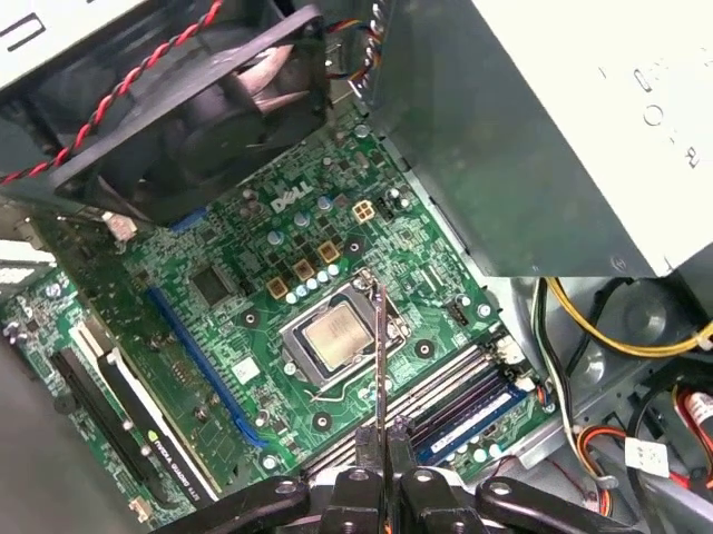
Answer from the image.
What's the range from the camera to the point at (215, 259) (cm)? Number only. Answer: 26.3
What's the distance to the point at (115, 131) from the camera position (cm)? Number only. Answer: 11.8
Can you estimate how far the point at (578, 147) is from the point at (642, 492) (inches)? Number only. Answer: 6.9
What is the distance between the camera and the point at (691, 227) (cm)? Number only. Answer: 13.0
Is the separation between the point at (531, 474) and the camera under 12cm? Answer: No
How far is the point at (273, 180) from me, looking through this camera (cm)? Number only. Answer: 26.5
